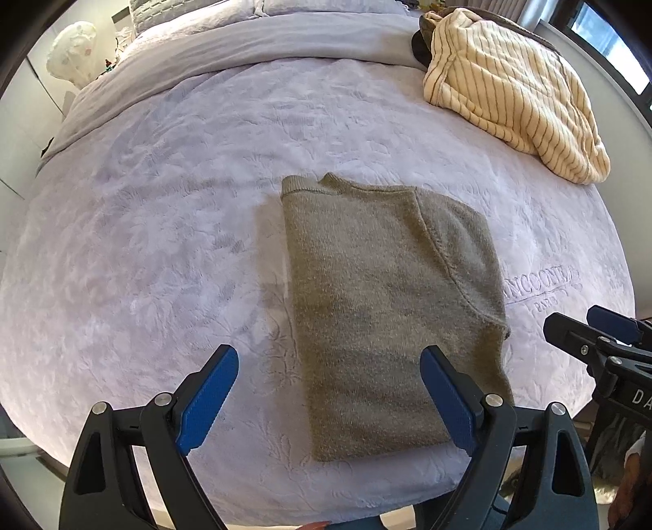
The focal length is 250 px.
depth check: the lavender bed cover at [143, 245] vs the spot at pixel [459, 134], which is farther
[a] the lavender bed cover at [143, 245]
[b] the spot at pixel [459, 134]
b
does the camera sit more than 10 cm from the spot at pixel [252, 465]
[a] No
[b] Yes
b
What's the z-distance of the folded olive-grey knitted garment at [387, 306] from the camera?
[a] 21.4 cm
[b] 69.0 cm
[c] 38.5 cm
a
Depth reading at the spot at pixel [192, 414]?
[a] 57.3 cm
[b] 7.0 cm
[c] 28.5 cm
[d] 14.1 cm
b
